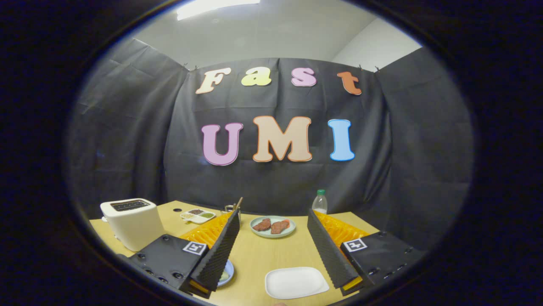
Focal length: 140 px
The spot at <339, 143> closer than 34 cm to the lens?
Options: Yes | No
No

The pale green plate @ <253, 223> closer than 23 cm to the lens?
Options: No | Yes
No

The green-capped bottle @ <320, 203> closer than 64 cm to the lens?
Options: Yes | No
Yes

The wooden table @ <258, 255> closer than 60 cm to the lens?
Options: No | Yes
Yes

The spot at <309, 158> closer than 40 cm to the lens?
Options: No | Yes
No

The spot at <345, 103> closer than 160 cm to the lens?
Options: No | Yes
Yes

